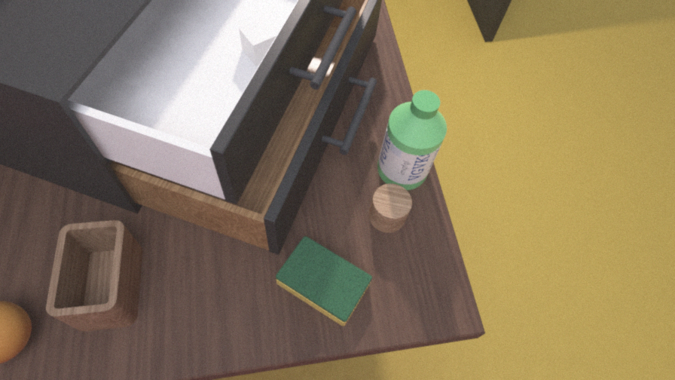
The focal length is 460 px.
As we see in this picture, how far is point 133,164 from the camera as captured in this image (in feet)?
1.505

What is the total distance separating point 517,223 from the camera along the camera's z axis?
1.414 meters

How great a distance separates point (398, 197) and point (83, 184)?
0.366 m

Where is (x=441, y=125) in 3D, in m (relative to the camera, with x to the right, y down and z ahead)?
(0.116, -0.072, 0.515)

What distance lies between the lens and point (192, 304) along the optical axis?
1.661ft

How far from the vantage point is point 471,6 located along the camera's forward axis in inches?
73.68

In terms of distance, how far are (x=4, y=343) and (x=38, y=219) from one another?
16.0cm

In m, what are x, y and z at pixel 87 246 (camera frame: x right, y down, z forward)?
(-0.276, 0.062, 0.509)

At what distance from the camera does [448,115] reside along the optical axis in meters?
1.603

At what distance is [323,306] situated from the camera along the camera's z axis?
1.607 feet

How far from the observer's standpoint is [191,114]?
0.498 meters

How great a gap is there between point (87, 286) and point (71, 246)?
0.054 meters

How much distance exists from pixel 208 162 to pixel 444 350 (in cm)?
101.0

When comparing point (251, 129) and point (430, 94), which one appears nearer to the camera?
point (251, 129)

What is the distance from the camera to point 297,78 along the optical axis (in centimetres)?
51.6

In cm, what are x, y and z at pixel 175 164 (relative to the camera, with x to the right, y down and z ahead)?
(-15.0, -2.3, 42.6)

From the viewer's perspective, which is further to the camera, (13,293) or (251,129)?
(13,293)

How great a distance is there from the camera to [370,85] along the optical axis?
1.972 feet

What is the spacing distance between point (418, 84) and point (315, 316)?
1.308 m

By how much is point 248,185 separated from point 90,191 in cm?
18.5
